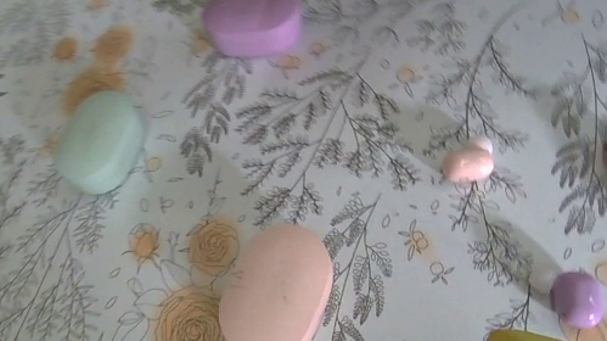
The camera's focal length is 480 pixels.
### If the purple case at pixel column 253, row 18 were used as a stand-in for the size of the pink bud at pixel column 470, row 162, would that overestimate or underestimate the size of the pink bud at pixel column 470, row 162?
Overestimate.

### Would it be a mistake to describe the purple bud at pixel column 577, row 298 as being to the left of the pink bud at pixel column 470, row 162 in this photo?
Yes.

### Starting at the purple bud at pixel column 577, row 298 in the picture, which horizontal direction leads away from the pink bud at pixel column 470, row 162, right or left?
Right.

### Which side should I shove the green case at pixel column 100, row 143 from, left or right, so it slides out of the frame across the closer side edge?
Right.

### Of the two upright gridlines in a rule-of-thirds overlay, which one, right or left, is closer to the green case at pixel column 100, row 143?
Left.

